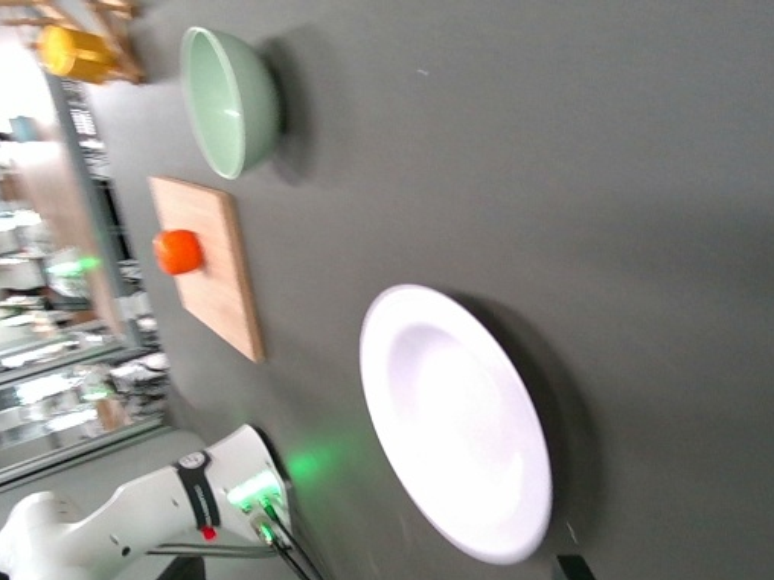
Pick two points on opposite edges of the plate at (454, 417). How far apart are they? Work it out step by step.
True size: about 21.8 cm
Opposite edges: (390, 290), (524, 558)
Size in pixels = sqrt((524 - 390)^2 + (558 - 290)^2) = 300 px
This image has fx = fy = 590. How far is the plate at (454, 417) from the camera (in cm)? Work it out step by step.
Distance = focal length * true size / size in pixels = 590 * 21.8 / 300 = 42.9 cm
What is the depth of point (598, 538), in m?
0.394
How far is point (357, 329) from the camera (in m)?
0.587
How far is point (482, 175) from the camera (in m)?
0.376
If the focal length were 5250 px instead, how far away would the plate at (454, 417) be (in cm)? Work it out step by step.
Distance = focal length * true size / size in pixels = 5250 * 21.8 / 300 = 381.5 cm
